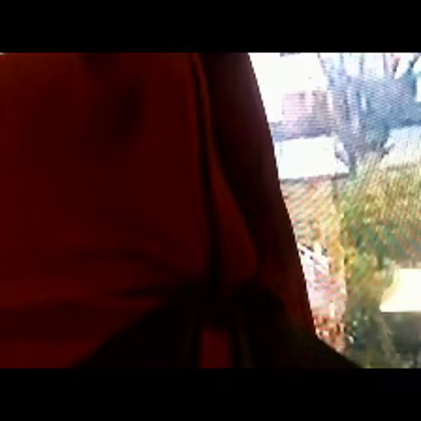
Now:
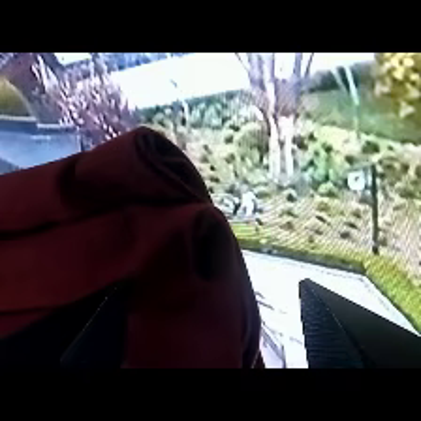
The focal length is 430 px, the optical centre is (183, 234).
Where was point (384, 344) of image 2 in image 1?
on the gripper
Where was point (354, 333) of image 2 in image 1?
on the gripper
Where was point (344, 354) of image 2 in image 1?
on the gripper
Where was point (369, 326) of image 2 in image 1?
on the gripper
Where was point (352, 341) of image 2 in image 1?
on the gripper
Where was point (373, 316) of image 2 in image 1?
on the gripper
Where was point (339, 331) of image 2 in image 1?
on the gripper
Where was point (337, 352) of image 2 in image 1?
on the gripper
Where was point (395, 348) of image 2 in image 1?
on the gripper
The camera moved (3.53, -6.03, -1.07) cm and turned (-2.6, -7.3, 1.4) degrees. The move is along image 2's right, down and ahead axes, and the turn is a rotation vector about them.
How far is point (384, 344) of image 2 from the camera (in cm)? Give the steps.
Same point in image 1: it moves with the camera, so can't triangulate
Depth by eye ≈ 11.5 cm
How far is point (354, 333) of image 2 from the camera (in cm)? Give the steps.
Same point in image 1: it moves with the camera, so can't triangulate
Depth by eye ≈ 13.1 cm
